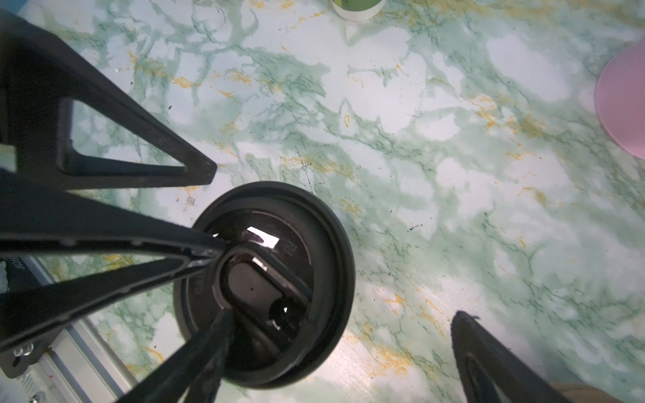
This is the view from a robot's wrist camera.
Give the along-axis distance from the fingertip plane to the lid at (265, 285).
0.7 centimetres
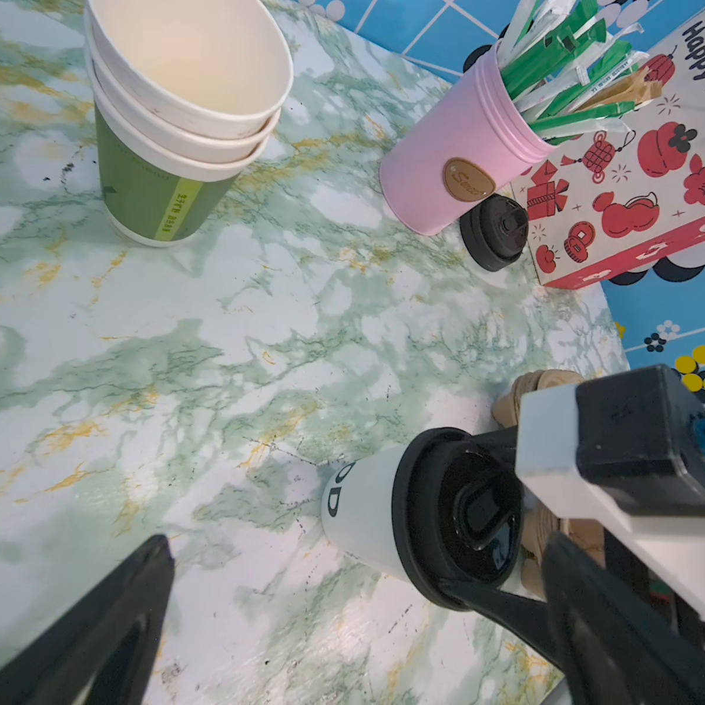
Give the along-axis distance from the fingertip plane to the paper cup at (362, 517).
10.2 centimetres
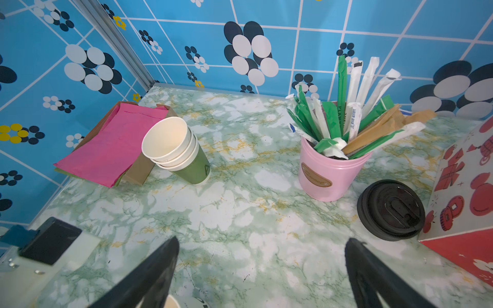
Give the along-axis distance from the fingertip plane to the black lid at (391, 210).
15.5 centimetres
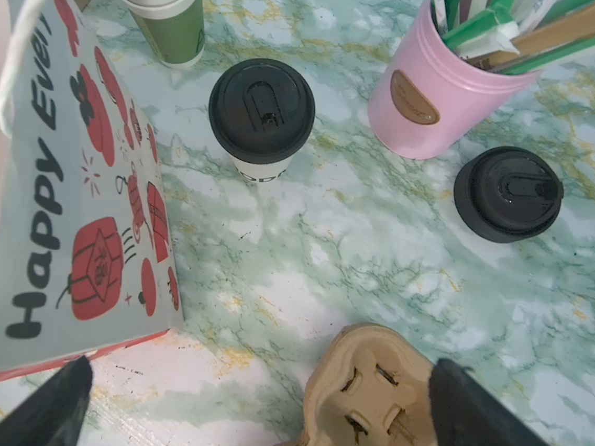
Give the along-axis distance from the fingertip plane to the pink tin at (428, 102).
23.4 centimetres
